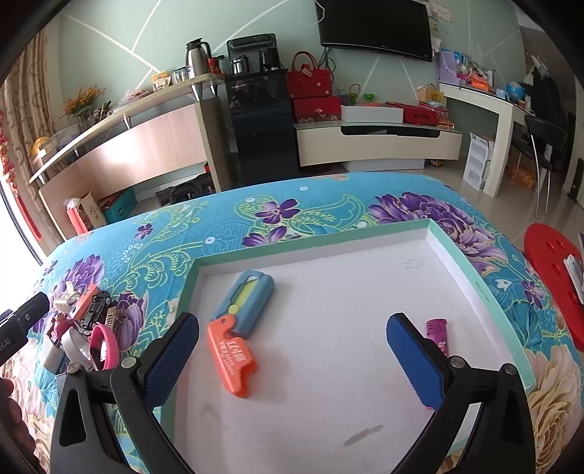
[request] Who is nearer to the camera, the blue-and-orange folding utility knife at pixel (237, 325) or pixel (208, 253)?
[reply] The blue-and-orange folding utility knife at pixel (237, 325)
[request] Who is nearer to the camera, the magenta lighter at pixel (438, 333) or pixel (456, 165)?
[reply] The magenta lighter at pixel (438, 333)
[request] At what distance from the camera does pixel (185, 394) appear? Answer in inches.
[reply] ~5.8 inches
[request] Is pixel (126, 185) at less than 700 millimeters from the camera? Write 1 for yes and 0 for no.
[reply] 0
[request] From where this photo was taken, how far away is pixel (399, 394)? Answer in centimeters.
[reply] ~13.1 centimeters
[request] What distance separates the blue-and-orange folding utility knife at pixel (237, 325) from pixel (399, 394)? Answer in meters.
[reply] ~0.146 meters
